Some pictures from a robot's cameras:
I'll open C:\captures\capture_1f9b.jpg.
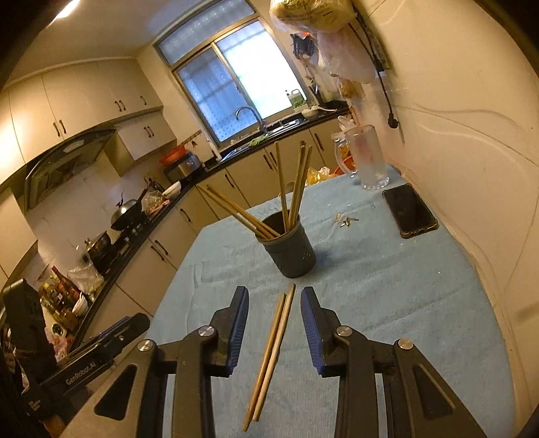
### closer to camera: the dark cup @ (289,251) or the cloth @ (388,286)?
The cloth

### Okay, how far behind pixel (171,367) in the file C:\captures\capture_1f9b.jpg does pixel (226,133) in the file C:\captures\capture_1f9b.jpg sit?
1.968 metres

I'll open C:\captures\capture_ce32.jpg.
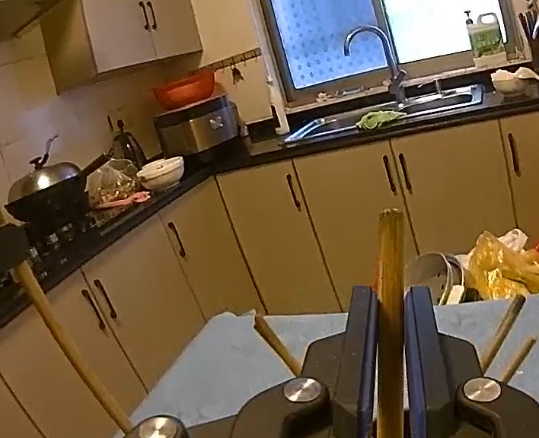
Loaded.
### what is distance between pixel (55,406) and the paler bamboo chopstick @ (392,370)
1.241 metres

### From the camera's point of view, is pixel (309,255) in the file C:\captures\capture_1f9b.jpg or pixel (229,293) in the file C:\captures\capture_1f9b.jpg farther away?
Pixel (229,293) in the file C:\captures\capture_1f9b.jpg

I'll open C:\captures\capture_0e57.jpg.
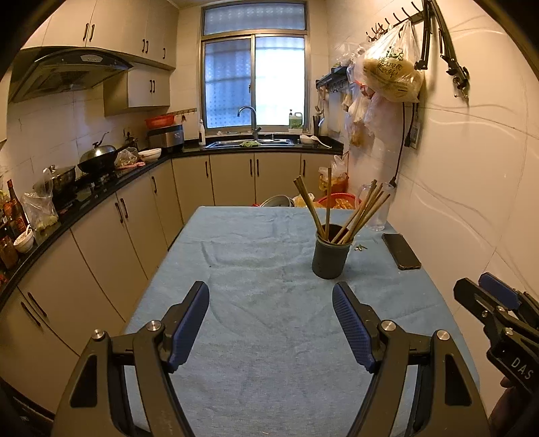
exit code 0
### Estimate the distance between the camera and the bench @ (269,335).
0.324 metres

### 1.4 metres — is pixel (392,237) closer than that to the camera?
Yes

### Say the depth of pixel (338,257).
0.410 metres

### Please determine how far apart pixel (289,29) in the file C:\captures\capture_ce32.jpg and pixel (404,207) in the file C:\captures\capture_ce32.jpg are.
1.149 metres

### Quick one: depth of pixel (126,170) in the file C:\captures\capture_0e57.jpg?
1.137 metres

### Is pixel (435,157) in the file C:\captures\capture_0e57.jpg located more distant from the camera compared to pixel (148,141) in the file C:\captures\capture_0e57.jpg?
No

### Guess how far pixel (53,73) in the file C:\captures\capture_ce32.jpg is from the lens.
1.766 metres

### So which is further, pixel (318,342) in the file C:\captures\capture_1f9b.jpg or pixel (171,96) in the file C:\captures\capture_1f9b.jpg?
Pixel (171,96) in the file C:\captures\capture_1f9b.jpg

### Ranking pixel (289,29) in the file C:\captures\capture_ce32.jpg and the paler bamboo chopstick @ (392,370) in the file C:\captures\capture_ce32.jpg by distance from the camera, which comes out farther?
Pixel (289,29) in the file C:\captures\capture_ce32.jpg

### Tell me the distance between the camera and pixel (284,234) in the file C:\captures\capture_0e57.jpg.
0.591 metres

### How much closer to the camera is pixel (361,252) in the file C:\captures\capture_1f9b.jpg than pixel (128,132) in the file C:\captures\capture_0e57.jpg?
1.125 metres

